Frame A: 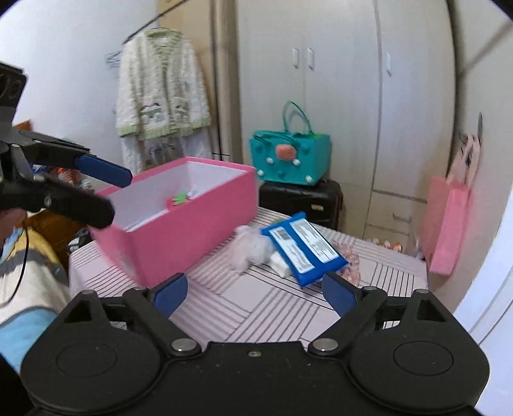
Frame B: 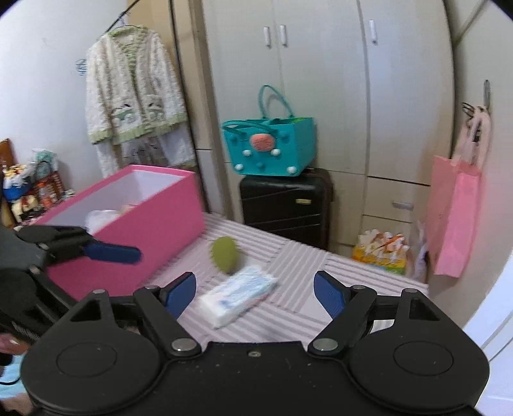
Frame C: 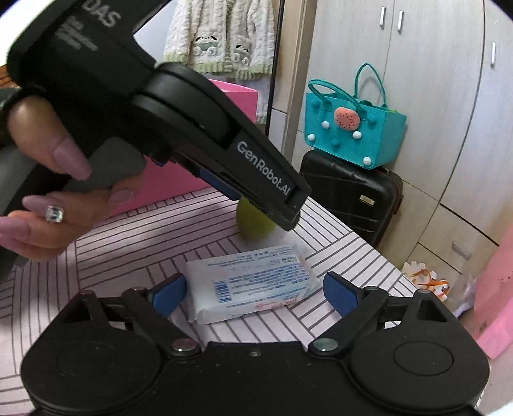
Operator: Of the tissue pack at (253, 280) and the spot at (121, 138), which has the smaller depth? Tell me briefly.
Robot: Looks like the spot at (121, 138).
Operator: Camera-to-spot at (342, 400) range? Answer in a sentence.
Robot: It's about 3.5 centimeters away.
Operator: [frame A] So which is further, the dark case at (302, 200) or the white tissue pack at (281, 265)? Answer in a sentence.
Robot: That's the dark case.
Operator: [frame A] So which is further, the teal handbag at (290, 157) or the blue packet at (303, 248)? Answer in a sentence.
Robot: It's the teal handbag.
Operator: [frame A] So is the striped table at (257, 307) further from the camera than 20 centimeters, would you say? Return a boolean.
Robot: true
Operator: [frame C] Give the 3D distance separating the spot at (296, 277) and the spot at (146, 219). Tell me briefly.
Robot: Roughly 15.3 centimeters in a straight line.
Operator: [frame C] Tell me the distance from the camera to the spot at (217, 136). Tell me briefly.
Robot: Looks like 7.2 centimeters.
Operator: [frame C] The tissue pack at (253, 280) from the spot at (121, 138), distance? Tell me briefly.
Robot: Approximately 11.4 centimeters.
